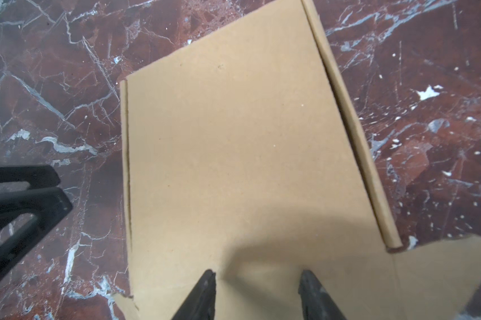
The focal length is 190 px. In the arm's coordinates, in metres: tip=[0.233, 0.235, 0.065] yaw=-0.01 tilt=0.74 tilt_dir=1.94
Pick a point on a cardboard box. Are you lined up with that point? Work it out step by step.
Cardboard box: pixel (255, 196)
Spot straight below the gripper: (260, 275)
Error right in the picture ~ -0.003 m
Error up in the picture ~ 0.039 m
Picture right, in the arm's axes = (cos(yaw), sin(yaw)) = (cos(-0.01), sin(-0.01)) = (1.000, -0.010)
Picture up, in the arm's axes = (-sin(yaw), cos(yaw)) = (0.010, 1.000)
Move = error right * picture right + error up * picture up = -0.003 * (1.000, -0.010) + 0.039 * (0.010, 1.000) = (-0.003, 0.039) m
Goal = tip + move = (0.233, 0.235) + (-0.003, 0.039) = (0.230, 0.274) m
Length of the move = sqrt((-0.003)**2 + 0.039**2) = 0.039 m
Lined up (within 0.02 m)? 0.039 >= 0.02, so no
